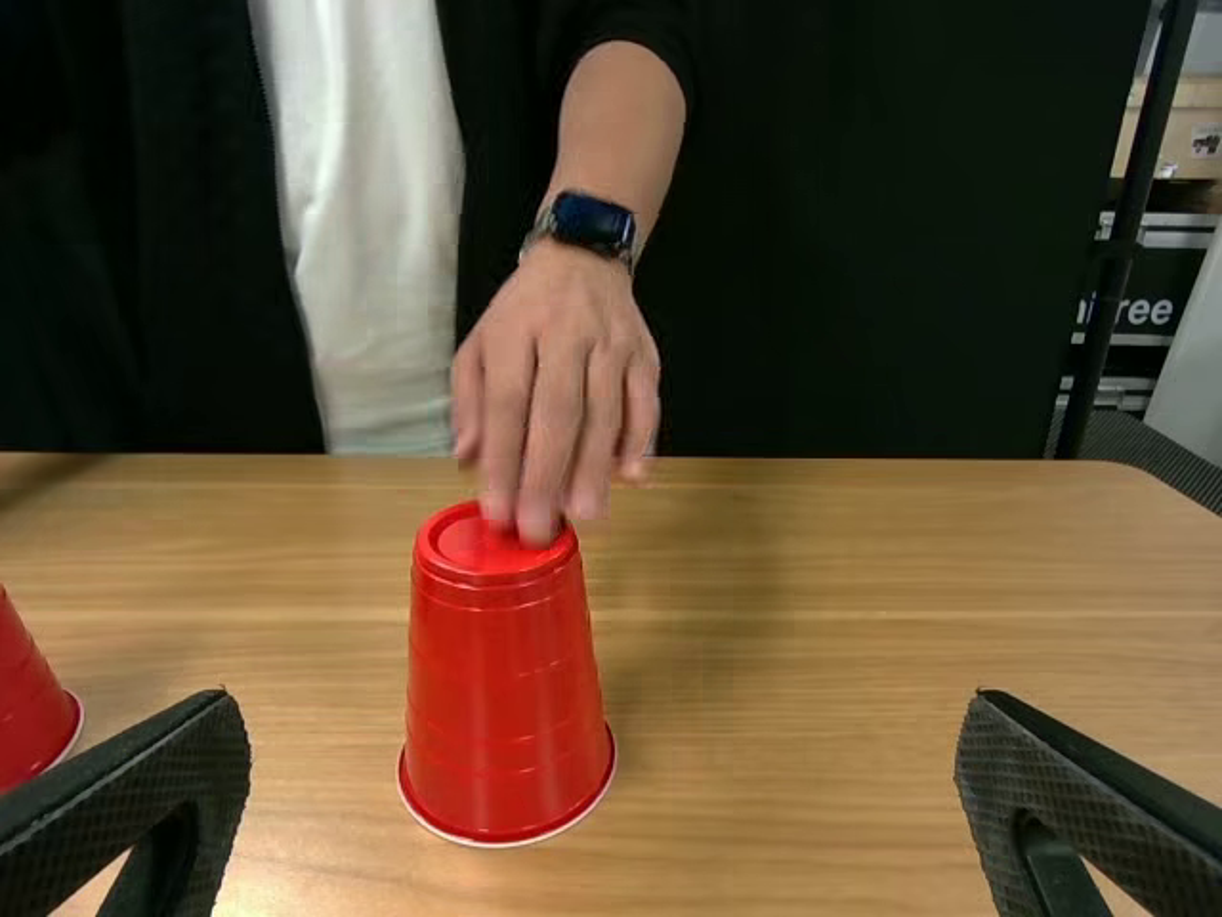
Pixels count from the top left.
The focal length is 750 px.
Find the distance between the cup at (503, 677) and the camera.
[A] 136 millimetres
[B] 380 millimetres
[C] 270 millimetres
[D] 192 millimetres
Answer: [C] 270 millimetres
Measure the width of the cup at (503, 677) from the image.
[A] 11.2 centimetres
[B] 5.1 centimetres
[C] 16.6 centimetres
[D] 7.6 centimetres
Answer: [D] 7.6 centimetres
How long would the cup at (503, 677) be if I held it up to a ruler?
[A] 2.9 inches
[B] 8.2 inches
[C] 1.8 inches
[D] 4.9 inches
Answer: [D] 4.9 inches
